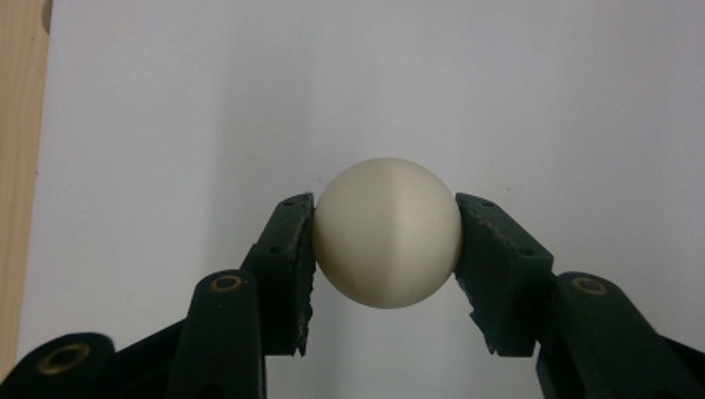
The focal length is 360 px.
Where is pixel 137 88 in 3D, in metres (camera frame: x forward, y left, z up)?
(0.298, 0.179, 0.092)

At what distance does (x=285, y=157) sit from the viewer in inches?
10.58

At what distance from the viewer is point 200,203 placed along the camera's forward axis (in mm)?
281

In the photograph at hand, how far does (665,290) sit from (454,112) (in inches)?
6.67

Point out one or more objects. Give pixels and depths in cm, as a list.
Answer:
- ball (386, 231): 7.5 cm

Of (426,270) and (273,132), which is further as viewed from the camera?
(273,132)

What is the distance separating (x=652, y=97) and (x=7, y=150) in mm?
526

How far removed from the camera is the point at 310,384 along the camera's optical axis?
257 millimetres

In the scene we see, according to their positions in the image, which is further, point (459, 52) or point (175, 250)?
point (175, 250)

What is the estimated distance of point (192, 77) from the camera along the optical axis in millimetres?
288

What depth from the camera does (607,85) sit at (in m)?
0.228

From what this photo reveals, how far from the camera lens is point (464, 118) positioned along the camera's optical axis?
0.244m

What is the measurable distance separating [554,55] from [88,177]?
37.1 centimetres

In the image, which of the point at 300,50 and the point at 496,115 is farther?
the point at 300,50

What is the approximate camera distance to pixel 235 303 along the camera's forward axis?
0.059 meters

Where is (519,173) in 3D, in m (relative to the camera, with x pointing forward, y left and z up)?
(0.236, -0.109, 0.017)

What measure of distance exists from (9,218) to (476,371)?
0.424 metres

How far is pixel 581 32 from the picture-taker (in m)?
0.232
